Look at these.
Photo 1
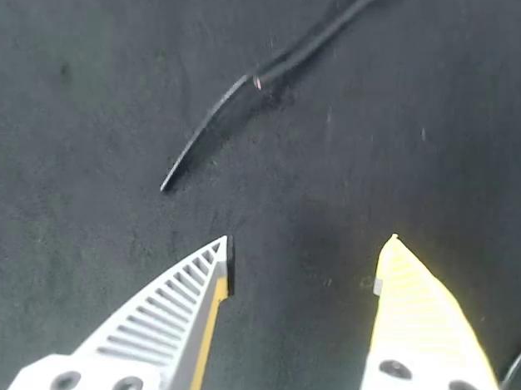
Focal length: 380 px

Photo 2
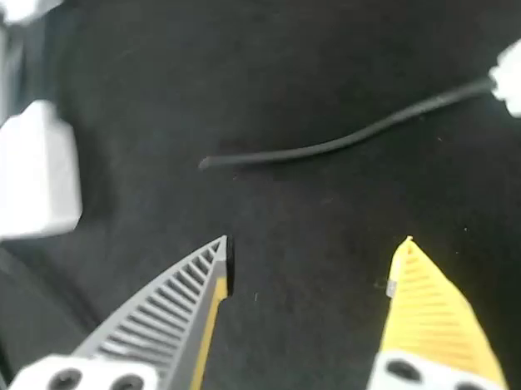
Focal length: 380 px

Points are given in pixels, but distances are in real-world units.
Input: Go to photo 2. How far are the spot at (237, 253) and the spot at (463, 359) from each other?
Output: 120 millimeters.
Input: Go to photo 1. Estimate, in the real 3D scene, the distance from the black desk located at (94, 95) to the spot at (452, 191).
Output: 175 millimeters.
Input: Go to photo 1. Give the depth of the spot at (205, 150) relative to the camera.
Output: 178 millimeters.
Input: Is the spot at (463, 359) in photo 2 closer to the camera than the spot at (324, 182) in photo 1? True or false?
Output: True.
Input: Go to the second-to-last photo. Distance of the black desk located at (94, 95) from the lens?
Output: 183 millimeters.
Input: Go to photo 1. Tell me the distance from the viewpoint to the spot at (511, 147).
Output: 180 millimeters.
